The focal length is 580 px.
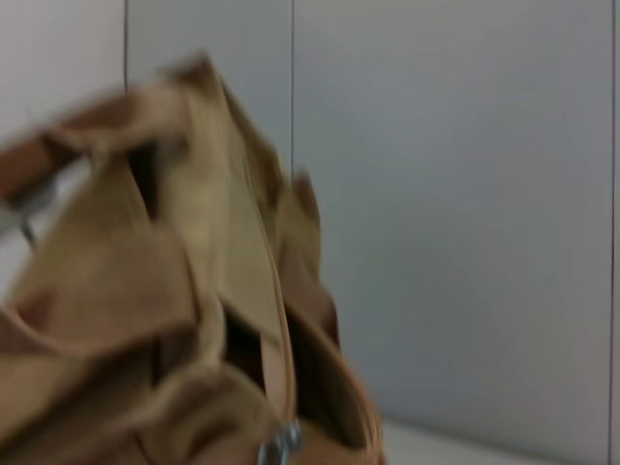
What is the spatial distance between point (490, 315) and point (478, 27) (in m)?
0.312

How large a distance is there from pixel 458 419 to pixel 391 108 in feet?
1.212

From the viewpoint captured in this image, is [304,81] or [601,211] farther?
[304,81]

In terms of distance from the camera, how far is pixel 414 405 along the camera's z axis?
0.692 m

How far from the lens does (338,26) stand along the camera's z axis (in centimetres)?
77.1

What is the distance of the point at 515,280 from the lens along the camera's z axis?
0.615 meters

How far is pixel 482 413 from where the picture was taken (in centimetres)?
63.9

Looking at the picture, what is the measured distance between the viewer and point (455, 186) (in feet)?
2.158

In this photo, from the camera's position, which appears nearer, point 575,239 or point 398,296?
point 575,239

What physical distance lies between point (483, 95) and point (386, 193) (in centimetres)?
15.9

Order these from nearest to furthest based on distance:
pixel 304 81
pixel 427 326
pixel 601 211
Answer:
pixel 601 211 < pixel 427 326 < pixel 304 81

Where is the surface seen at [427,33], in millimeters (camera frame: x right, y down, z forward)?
(129, -232, 684)

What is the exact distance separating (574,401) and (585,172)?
0.734ft

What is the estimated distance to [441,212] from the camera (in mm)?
669

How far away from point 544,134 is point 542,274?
142 millimetres

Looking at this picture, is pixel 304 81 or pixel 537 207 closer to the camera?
pixel 537 207

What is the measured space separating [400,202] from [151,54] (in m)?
0.581

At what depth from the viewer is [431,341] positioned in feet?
2.220

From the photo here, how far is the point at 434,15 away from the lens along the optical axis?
0.678 meters

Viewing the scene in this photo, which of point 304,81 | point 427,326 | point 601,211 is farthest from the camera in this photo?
point 304,81

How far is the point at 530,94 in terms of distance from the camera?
23.88 inches

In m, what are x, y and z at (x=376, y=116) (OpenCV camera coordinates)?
(0.074, -0.145, 0.727)

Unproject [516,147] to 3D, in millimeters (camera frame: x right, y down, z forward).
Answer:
(209, -90, 615)
